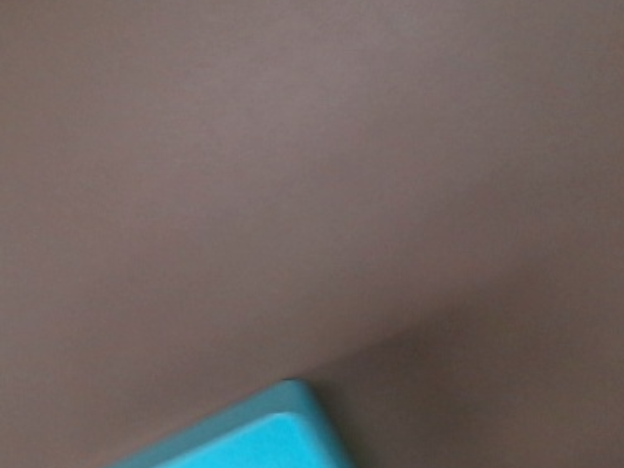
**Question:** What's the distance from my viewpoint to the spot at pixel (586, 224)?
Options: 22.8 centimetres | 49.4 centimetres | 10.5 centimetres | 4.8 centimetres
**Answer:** 49.4 centimetres

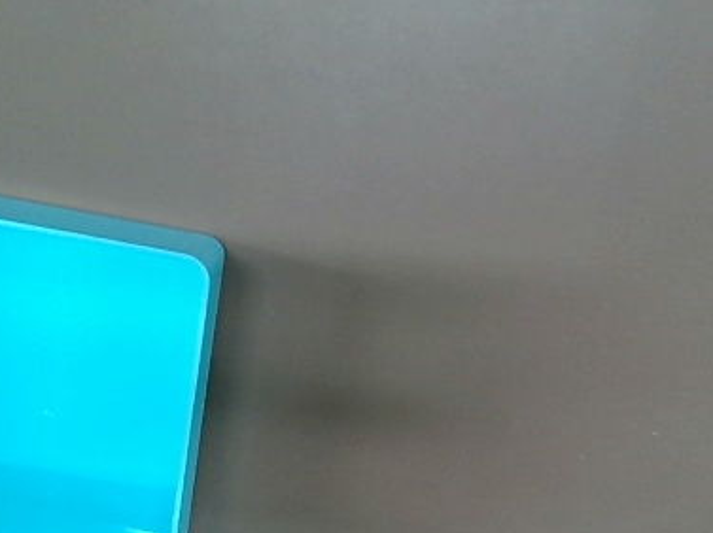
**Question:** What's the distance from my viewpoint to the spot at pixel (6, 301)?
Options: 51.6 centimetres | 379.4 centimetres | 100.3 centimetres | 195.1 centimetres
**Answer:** 51.6 centimetres

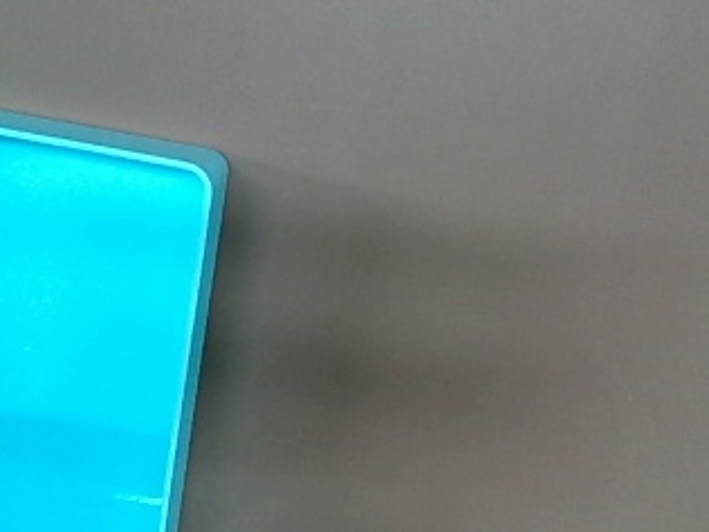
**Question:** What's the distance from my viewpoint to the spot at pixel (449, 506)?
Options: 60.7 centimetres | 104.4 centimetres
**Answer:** 60.7 centimetres

